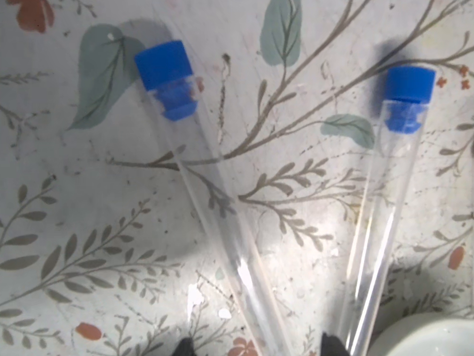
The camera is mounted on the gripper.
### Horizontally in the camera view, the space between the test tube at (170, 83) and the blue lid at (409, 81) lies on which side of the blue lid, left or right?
Left.

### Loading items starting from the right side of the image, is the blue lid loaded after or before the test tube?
Before.

